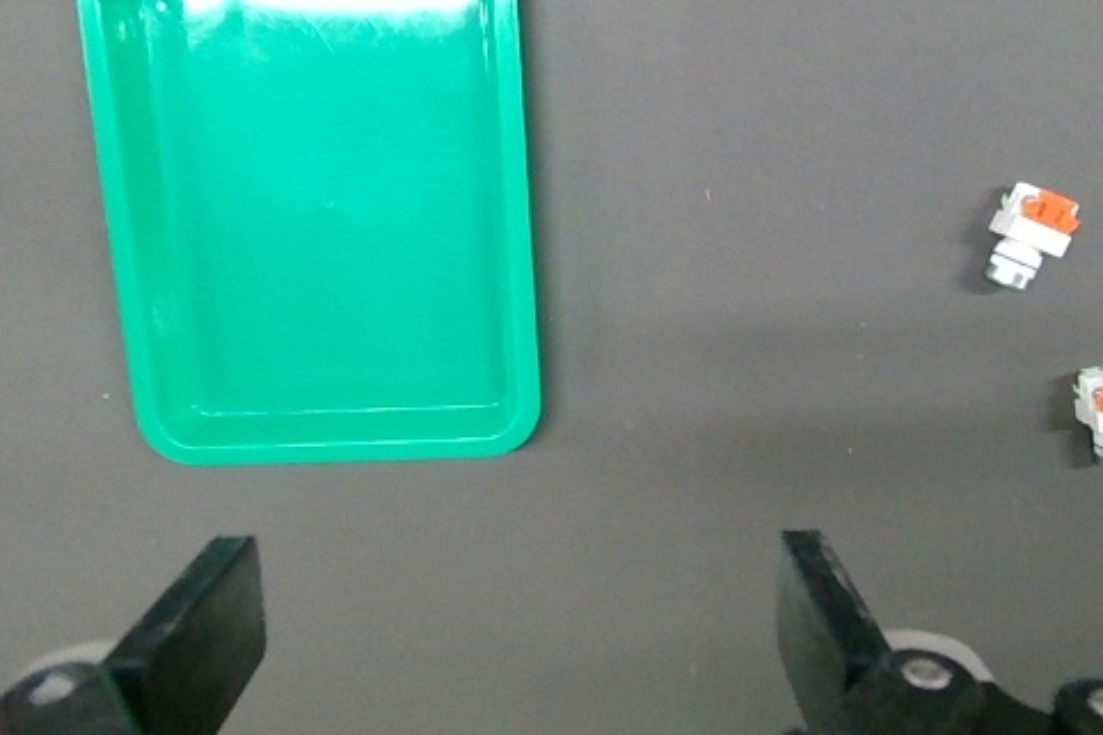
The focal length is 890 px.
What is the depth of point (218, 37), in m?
0.56
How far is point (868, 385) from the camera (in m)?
0.58
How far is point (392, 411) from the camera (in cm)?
59.4
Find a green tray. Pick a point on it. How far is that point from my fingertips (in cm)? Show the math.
Where the fingertips would meet: pixel (523, 592), depth ≈ 16.4 cm
Green tray: pixel (305, 88), depth ≈ 55.9 cm
Ahead = object depth − fingertip depth = 55.9 − 16.4 = 39.5 cm
Right of the fingertips ≈ -16.2 cm
Down from the fingertips ≈ -16.9 cm
Total distance = √(ahead² + right² + down²) = √(39.5² + (-16.2)² + (-16.9)²) = 45.9 cm
